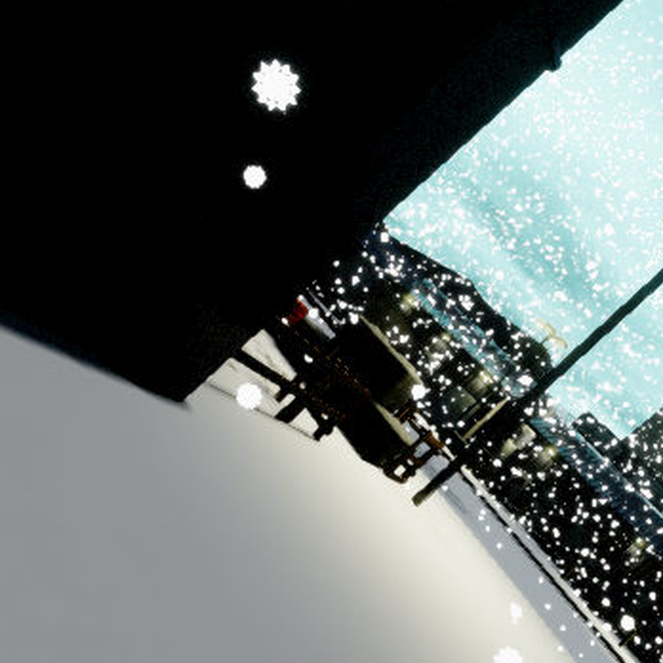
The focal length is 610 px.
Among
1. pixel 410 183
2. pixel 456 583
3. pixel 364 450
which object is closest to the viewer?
pixel 410 183

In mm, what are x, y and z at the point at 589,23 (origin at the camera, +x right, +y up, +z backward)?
(2486, 2933, -5593)

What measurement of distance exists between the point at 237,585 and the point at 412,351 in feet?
139

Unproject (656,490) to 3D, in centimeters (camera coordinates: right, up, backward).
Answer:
(2669, -1304, -4763)

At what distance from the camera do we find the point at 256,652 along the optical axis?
380cm

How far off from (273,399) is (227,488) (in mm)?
4727

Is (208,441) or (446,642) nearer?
(208,441)

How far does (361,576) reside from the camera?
21.0ft

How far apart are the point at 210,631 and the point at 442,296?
162 feet

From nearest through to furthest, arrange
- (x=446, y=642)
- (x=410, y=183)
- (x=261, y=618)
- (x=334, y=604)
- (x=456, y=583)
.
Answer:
(x=261, y=618) < (x=334, y=604) < (x=410, y=183) < (x=446, y=642) < (x=456, y=583)

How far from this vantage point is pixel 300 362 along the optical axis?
13.8 m

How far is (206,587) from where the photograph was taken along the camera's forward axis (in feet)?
12.8

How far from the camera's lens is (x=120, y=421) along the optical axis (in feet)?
15.4

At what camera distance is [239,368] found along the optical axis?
9.75m

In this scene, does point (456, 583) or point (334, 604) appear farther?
point (456, 583)

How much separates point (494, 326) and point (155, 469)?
4711 centimetres

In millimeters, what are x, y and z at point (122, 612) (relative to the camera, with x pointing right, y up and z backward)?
(-1011, -1393, -3137)

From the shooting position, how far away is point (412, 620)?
6708mm

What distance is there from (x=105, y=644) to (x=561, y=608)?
81.8 ft

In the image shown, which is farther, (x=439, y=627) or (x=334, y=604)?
(x=439, y=627)

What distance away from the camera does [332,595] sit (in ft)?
17.8

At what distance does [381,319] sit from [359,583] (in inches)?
1367

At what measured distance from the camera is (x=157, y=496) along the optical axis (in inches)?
169
